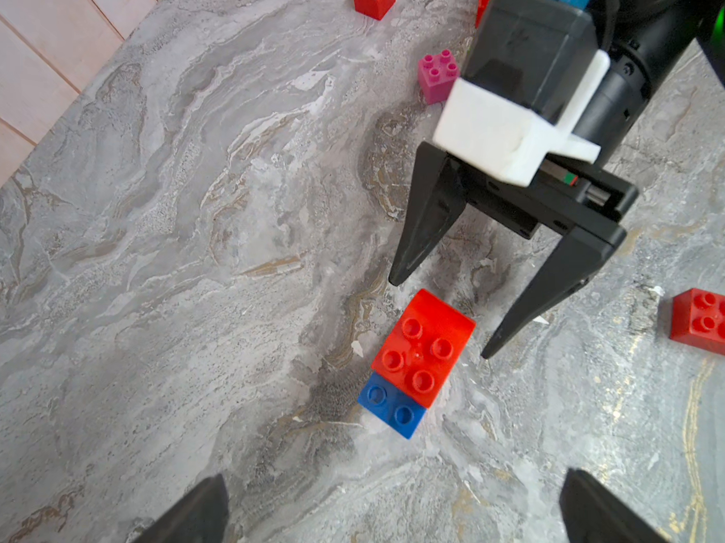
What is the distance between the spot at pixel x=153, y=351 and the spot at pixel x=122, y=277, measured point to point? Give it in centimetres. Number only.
7
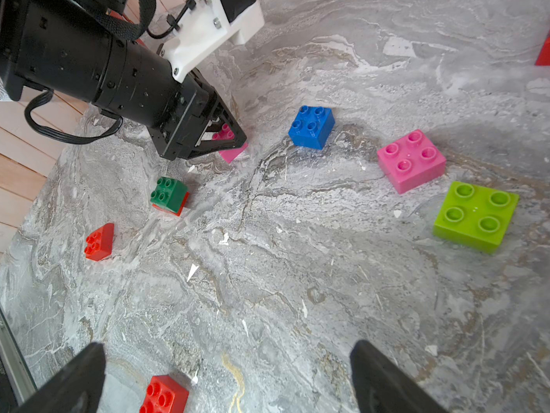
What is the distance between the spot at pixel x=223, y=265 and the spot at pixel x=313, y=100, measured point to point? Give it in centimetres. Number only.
20
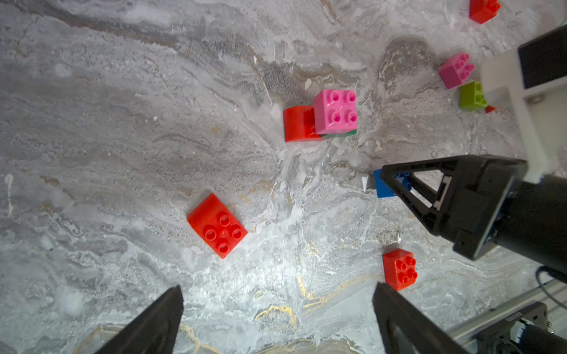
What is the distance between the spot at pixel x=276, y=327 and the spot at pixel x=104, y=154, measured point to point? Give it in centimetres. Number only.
22
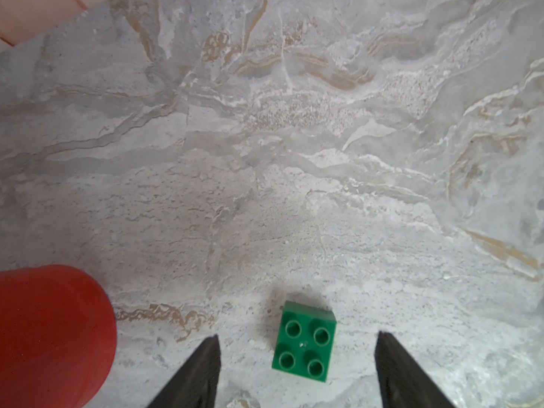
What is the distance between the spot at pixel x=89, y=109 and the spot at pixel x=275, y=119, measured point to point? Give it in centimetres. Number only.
13
